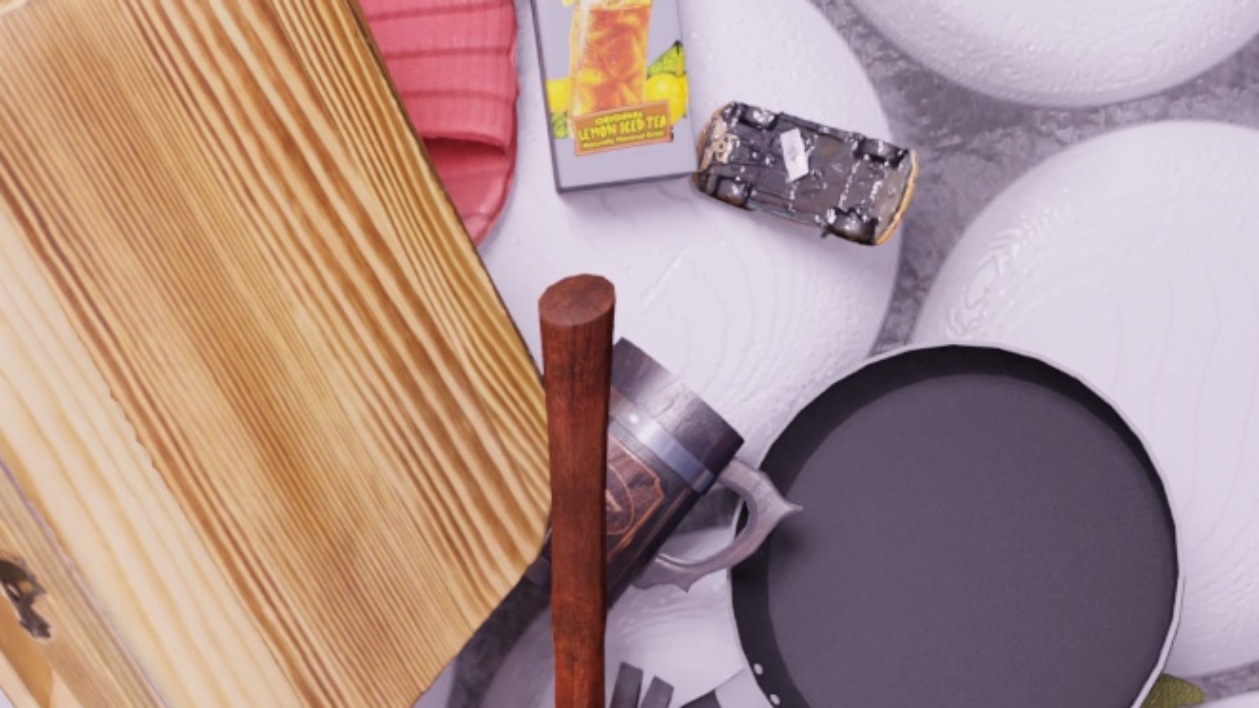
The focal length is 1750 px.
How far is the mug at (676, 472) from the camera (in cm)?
78.7
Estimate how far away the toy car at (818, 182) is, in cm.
79.1
